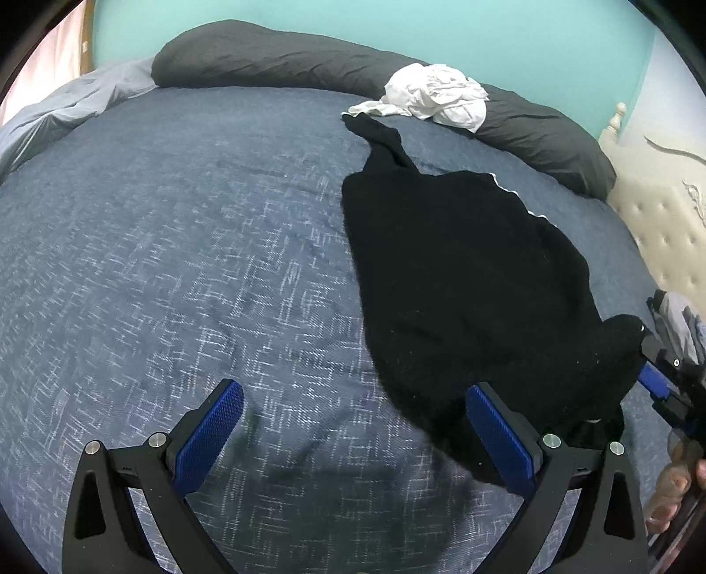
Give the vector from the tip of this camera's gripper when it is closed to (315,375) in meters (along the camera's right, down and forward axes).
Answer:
(-0.023, 0.011, 0.031)

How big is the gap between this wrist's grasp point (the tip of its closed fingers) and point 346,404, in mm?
38

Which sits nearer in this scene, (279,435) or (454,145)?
(279,435)

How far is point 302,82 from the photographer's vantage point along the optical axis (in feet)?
1.924

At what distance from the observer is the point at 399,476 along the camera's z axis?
136 millimetres

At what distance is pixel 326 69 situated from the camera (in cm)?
55.8

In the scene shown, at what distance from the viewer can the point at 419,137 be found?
527 mm

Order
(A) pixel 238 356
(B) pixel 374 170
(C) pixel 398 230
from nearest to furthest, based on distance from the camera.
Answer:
(A) pixel 238 356
(C) pixel 398 230
(B) pixel 374 170

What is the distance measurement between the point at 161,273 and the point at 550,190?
0.911 m

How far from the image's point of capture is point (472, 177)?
39.8 cm

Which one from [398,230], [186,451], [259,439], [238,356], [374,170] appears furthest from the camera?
[374,170]

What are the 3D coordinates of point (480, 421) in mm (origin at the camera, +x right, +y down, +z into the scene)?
(51, 48, 92)

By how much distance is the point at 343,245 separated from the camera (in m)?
0.230

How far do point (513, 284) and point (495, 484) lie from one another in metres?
0.180

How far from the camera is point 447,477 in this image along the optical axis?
0.460 ft

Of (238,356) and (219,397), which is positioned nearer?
(219,397)

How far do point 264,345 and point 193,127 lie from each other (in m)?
0.451

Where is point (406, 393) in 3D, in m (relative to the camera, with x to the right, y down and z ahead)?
(0.032, 0.056, 0.156)

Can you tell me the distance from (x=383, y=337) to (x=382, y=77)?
2.541 feet

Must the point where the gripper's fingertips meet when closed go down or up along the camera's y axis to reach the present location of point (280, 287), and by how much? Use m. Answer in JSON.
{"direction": "up", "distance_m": 0.044}

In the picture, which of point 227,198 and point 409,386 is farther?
point 227,198

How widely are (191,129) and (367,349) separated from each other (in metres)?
0.473

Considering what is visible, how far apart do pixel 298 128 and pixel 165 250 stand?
34.0 cm

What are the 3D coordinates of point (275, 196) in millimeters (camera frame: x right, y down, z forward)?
(-78, -105, 253)

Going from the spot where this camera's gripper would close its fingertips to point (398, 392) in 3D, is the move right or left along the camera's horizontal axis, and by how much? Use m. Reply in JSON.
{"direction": "right", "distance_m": 0.028}

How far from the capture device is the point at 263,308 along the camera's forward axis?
0.176 m

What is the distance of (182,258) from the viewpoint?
18.0 cm
